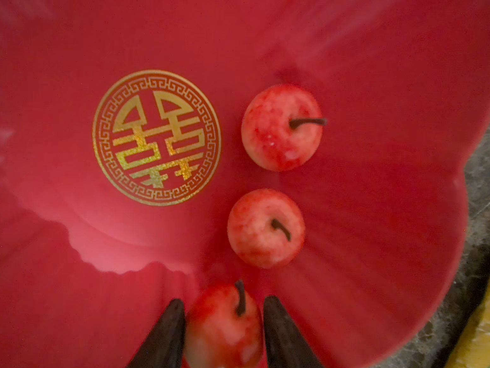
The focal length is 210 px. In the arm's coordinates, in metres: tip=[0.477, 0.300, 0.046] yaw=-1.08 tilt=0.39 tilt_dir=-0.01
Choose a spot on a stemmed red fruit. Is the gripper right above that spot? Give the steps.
Stemmed red fruit: pixel (282, 121)
Going straight down, the gripper lands at: (225, 310)
Error right in the image ≈ 0.023 m
Error up in the image ≈ 0.076 m
Image right, in the arm's axes = (cos(yaw), sin(yaw)) = (cos(-1.08), sin(-1.08)) = (0.471, -0.882)
Image up, in the arm's axes = (-sin(yaw), cos(yaw)) = (0.882, 0.471)
Move = error right * image right + error up * image up = 0.023 * (0.471, -0.882) + 0.076 * (0.882, 0.471) = (0.078, 0.016) m
Target = tip + move = (0.477, 0.300) + (0.078, 0.016) = (0.555, 0.316) m
Length of the move = sqrt(0.078^2 + 0.016^2) = 0.080 m
Lined up (within 0.02 m)? 0.080 >= 0.02, so no
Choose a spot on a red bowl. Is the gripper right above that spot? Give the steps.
Red bowl: pixel (59, 261)
Going straight down, the gripper lands at: (225, 310)
Error right in the image ≈ -0.074 m
Error up in the image ≈ 0.018 m
Image right, in the arm's axes = (cos(yaw), sin(yaw)) = (cos(-1.08), sin(-1.08)) = (0.471, -0.882)
Image up, in the arm's axes = (-sin(yaw), cos(yaw)) = (0.882, 0.471)
Move = error right * image right + error up * image up = -0.074 * (0.471, -0.882) + 0.018 * (0.882, 0.471) = (-0.019, 0.074) m
Target = tip + move = (0.477, 0.300) + (-0.019, 0.074) = (0.458, 0.374) m
Length of the move = sqrt((-0.019)^2 + 0.074^2) = 0.076 m
Lined up (within 0.02 m)? 0.076 >= 0.02, so no
